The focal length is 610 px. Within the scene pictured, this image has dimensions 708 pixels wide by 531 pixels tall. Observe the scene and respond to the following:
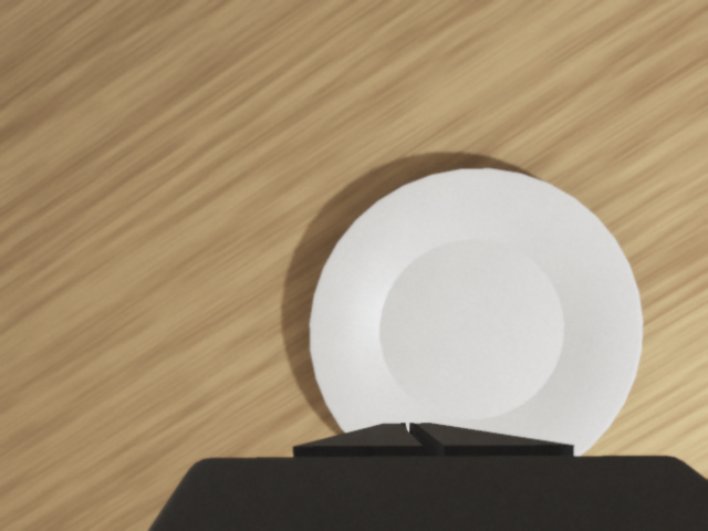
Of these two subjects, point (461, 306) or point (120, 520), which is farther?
point (120, 520)

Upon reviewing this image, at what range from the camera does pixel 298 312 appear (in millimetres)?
458

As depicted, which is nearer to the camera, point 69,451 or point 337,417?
point 337,417

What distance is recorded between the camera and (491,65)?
43.3 centimetres

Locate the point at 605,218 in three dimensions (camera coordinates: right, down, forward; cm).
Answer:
(18.4, -3.4, 44.3)

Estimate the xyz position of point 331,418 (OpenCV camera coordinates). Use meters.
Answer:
(-0.017, 0.118, 0.467)

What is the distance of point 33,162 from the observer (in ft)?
1.480

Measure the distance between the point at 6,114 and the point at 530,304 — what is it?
1.350 feet

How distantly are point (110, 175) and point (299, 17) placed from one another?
7.11 inches

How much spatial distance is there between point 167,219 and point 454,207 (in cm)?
21.2

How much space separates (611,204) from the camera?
44.2cm

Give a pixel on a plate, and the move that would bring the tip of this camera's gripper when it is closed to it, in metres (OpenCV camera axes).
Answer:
[478, 312], offset (0.079, -0.010, 0.295)

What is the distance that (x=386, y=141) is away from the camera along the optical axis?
17.39 inches

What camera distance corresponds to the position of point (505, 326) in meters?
0.451

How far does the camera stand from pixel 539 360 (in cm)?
45.3

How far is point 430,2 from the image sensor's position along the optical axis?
1.410 feet

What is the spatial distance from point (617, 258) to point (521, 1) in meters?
0.193
